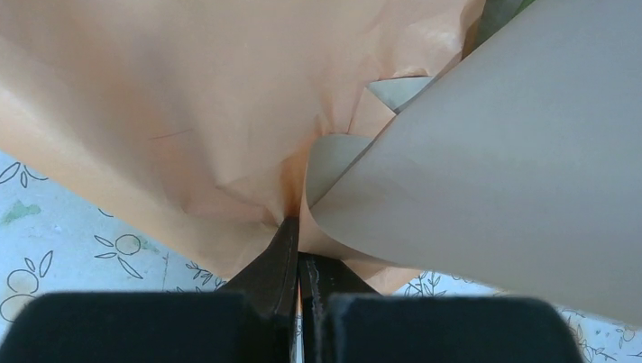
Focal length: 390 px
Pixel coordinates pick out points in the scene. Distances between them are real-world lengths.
<question>How far off is the spot at pixel <261, 294> from the spot at pixel <307, 107>?</question>
<answer>7.9 cm.</answer>
<question>How far off is the spot at pixel <270, 204> from the spot at pixel <591, 94>?</question>
<answer>12.4 cm.</answer>
<question>How far off is the spot at pixel <584, 353> from the spot at pixel <165, 278>?</question>
<answer>22.5 cm.</answer>
<question>I want to know how far the spot at pixel <591, 94> is from the camera.</question>
<answer>14.4 cm.</answer>
<question>I'd like to know how much farther the spot at pixel <307, 107> is than the spot at pixel <261, 294> from where the camera is.</question>
<answer>6.2 cm.</answer>
<question>Which is nearer to the camera, would you say: the spot at pixel <165, 278> or the spot at pixel <584, 353>?</question>
<answer>The spot at pixel <165, 278>.</answer>
